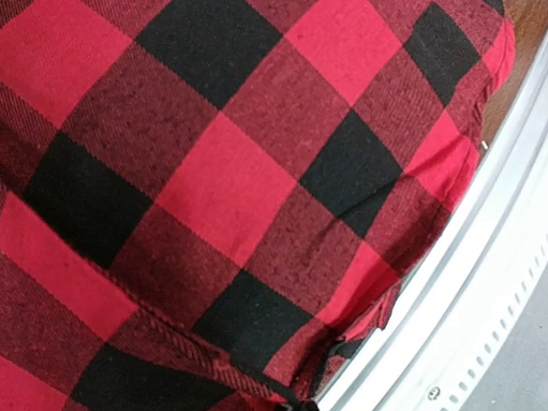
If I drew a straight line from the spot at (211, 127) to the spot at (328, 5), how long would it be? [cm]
approx 7.1 centimeters
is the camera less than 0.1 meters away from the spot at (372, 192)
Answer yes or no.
no
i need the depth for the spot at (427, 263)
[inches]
I'd estimate 6.9 inches.
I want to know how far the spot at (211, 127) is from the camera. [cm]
Somewhere near 12.3 centimeters.
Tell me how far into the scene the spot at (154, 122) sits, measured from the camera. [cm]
Somewhere near 11.6 centimeters.
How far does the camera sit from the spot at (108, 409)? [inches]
Maybe 4.4 inches.
